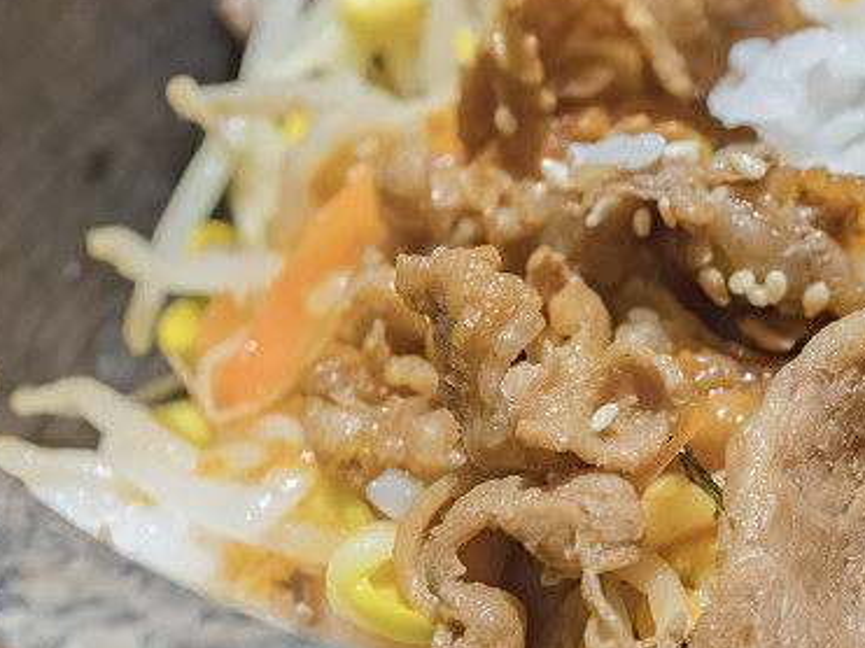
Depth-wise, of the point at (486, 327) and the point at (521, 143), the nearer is the point at (486, 327).
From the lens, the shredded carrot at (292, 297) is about 25.7 centimeters away.
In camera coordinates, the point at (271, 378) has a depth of 25.1 centimeters.
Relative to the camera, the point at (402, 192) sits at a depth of 24.1 centimeters.
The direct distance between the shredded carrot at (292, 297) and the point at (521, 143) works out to 3.3 centimeters.
